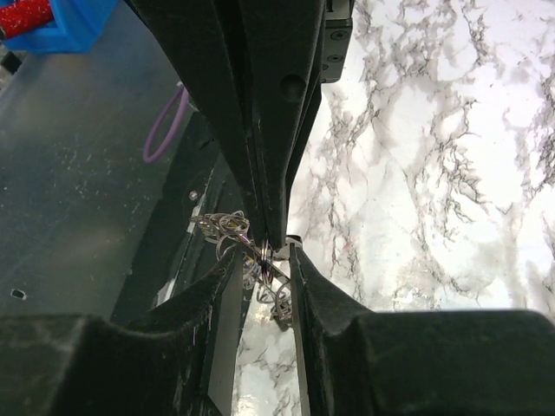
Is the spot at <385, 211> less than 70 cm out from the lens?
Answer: Yes
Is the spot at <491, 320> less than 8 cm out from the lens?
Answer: Yes
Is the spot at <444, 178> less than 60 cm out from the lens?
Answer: Yes
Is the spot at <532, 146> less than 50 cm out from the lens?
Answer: Yes
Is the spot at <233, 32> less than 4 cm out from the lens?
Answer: No
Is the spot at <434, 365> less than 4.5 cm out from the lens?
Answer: Yes
